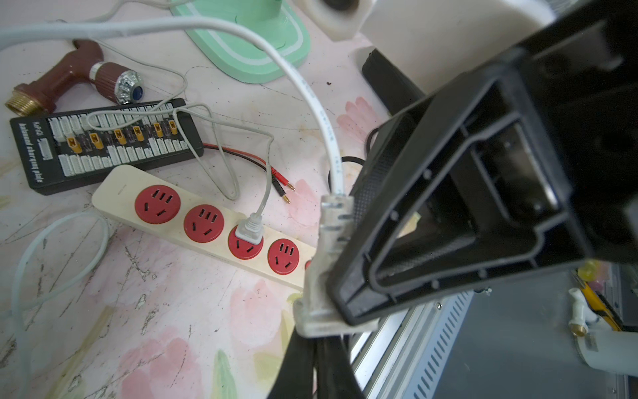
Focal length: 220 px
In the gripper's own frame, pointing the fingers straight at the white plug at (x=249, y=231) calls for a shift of 6.6cm left and 4.6cm down.
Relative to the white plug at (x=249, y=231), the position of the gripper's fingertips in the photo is lower.
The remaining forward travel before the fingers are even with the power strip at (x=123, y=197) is 12.2cm.
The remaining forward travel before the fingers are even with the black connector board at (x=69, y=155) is 14.0cm.
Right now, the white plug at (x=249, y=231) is 14.8cm from the gripper tips.
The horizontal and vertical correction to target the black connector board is 23.0cm left and 2.4cm up.
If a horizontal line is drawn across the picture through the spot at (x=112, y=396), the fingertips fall above it.
